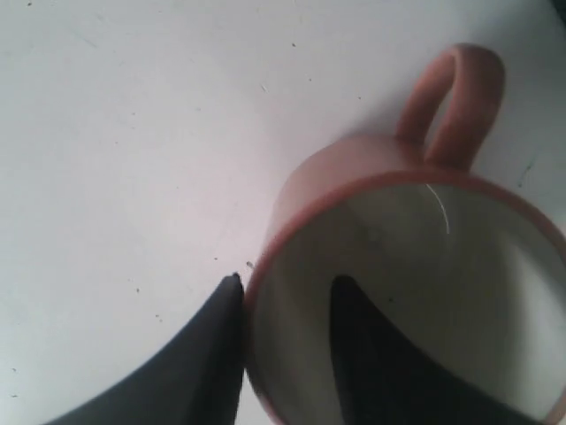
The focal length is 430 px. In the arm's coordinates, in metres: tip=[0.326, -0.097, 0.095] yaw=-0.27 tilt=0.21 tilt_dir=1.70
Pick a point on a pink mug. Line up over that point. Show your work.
Pink mug: at (458, 260)
Where the gripper would land: (297, 249)
Error right in the image ≈ 0.060 m
Error up in the image ≈ -0.001 m
Image right, in the arm's axes = (cos(yaw), sin(yaw)) = (cos(-0.27), sin(-0.27)) = (0.964, -0.267)
Image up, in the arm's axes = (-sin(yaw), cos(yaw)) = (0.267, 0.964)
Move = error right × image right + error up × image up = 0.060 × (0.964, -0.267) + (-0.001) × (0.267, 0.964) = (0.058, -0.017) m
New position = tip + move = (0.326, -0.097) + (0.058, -0.017) = (0.384, -0.114) m
Distance to move = √(0.058² + (-0.017)²) = 0.060 m
Lined up before moving (within 0.02 m)? 0.060 ≥ 0.02, so no
